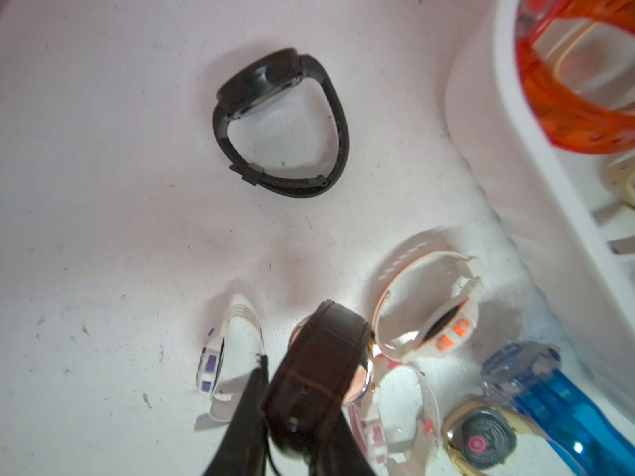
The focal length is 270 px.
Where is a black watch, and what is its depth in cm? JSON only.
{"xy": [278, 71], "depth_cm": 11.5}
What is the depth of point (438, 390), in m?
0.161
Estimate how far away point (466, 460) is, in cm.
15.5
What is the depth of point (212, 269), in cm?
17.0
